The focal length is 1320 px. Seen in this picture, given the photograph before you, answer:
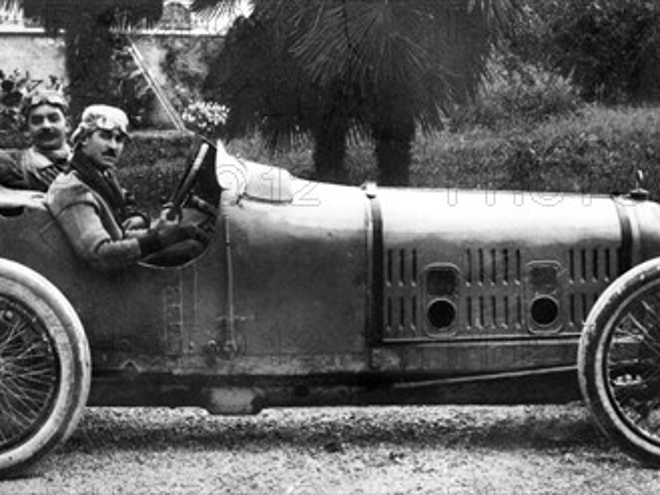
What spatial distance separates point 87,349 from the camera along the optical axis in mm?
4687

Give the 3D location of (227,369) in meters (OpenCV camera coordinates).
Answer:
(-0.39, 0.47, 5.05)

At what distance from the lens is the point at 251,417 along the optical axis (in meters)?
5.76

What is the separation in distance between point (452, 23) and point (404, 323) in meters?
3.40

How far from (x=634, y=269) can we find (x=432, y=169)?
6.53m

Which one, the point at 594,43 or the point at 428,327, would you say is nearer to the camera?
the point at 428,327

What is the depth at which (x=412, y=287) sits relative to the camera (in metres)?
5.11

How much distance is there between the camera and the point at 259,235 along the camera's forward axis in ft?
16.5

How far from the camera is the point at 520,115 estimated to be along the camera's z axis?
580 inches

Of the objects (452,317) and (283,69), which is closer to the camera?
(452,317)

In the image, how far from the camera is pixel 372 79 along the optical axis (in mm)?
8372

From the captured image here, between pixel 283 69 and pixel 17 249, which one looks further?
pixel 283 69

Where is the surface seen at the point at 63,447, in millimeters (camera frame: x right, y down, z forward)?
(-1058, 797, 5176)

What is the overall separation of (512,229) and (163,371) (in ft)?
4.80

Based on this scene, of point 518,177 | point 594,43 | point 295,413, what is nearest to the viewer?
point 295,413

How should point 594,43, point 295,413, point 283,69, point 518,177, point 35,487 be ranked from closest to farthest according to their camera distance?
point 35,487 < point 295,413 < point 283,69 < point 518,177 < point 594,43

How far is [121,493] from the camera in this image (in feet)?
14.8

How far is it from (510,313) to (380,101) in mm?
3768

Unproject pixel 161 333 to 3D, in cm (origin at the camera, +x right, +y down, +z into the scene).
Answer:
(-64, 33, 502)

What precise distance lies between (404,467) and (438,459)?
17cm

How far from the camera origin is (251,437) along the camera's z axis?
5358mm

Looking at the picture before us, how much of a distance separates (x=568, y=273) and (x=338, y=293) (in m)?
0.90

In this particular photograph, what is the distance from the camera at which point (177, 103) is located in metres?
14.2
